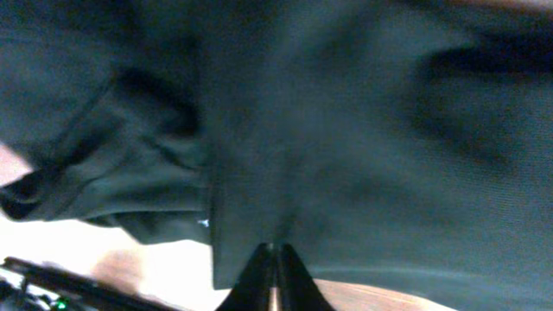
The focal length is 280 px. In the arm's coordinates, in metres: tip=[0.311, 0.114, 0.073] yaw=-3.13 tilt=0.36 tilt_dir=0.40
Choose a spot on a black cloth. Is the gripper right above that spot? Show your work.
Black cloth: pixel (333, 123)
Spot straight below the gripper: (319, 149)
Offset right in the picture: about 0.005 m
Offset up in the picture: about 0.016 m
Picture right, in the arm's axes = (cos(yaw), sin(yaw)) = (cos(-3.13), sin(-3.13)) = (-1.000, -0.012)
Picture up, in the arm's axes = (-sin(yaw), cos(yaw)) = (0.012, -1.000)
Move = offset right * picture right + offset up * picture up = 0.005 * (-1.000, -0.012) + 0.016 * (0.012, -1.000) = (-0.005, -0.016) m
Goal = tip + move = (0.311, 0.114) + (-0.005, -0.016) = (0.306, 0.098) m
Distance to move = sqrt((-0.005)^2 + (-0.016)^2) = 0.017 m
Lined up (within 0.02 m)? 0.017 < 0.02, so yes
